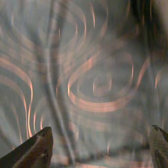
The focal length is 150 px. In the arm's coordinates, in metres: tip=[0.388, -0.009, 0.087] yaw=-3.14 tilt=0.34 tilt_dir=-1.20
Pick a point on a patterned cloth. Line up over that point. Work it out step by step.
Patterned cloth: at (91, 70)
Going straight down, the gripper lands at: (110, 102)
Error right in the image ≈ -0.023 m
Error up in the image ≈ 0.041 m
Image right, in the arm's axes = (cos(yaw), sin(yaw)) = (cos(-3.14), sin(-3.14)) = (-1.000, -0.002)
Image up, in the arm's axes = (-sin(yaw), cos(yaw)) = (0.002, -1.000)
Move = error right * image right + error up * image up = -0.023 * (-1.000, -0.002) + 0.041 * (0.002, -1.000) = (0.023, -0.041) m
Goal = tip + move = (0.388, -0.009) + (0.023, -0.041) = (0.411, -0.050) m
Length of the move = sqrt(0.023^2 + (-0.041)^2) = 0.047 m
Lined up already (within 0.02 m)? 0.047 >= 0.02, so no
